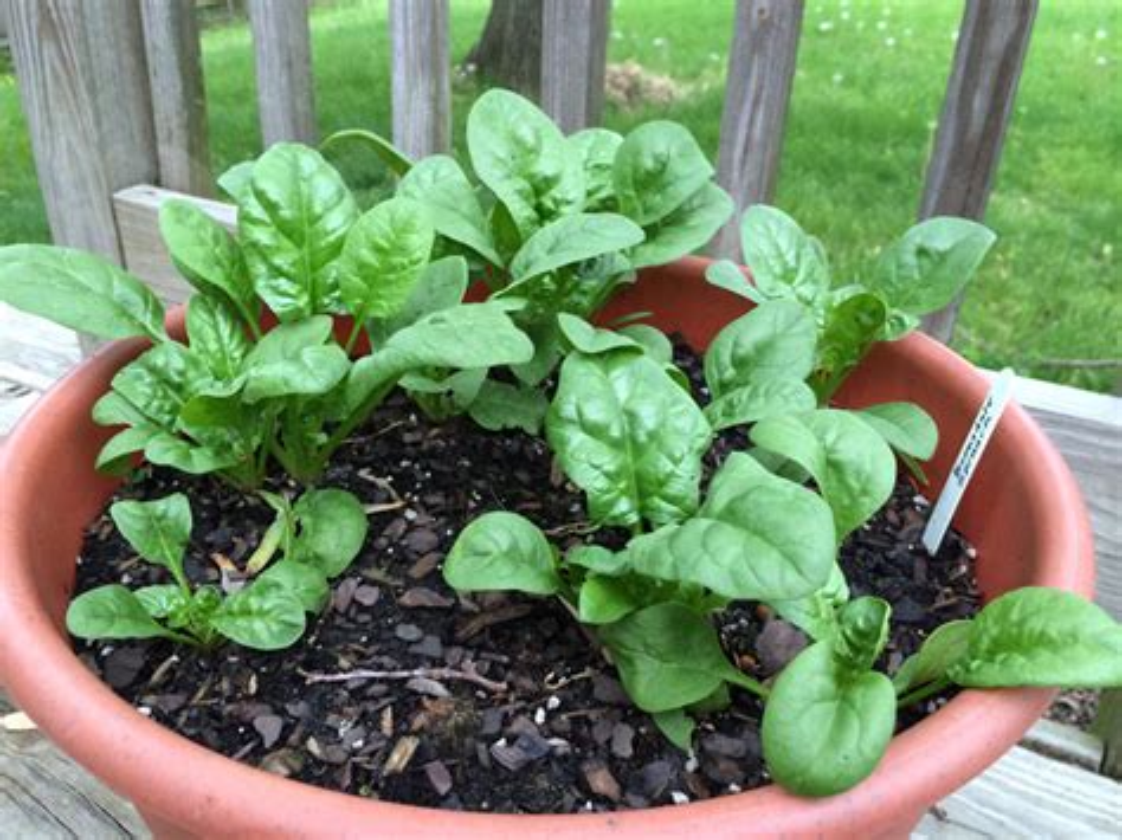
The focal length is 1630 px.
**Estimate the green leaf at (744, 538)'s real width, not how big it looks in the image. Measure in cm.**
Around 4.7 cm

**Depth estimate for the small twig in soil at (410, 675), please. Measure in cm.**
Around 59.4 cm

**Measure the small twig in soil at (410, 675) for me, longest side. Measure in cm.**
Around 7.6 cm

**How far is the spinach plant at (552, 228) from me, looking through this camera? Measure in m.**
Around 0.646 m

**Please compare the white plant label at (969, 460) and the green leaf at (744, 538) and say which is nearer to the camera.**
The green leaf

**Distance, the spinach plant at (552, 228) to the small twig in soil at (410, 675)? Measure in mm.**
Around 184 mm

